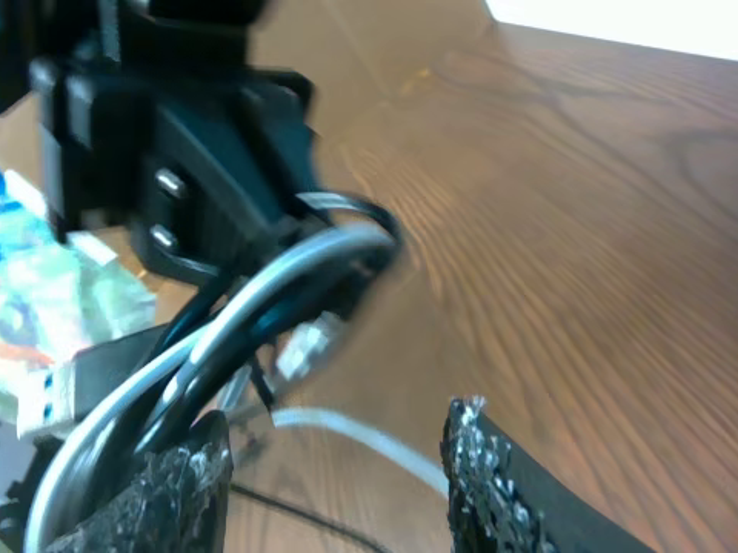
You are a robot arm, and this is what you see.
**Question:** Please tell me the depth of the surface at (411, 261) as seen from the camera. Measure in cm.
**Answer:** 56.6

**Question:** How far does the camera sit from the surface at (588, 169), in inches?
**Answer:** 19.9

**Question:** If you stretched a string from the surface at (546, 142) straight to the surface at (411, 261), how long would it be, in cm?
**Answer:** 20.0

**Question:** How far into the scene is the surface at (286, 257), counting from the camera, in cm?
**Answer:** 13.1

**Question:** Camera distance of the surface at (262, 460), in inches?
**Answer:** 19.4

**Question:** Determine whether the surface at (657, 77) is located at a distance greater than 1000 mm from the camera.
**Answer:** No.

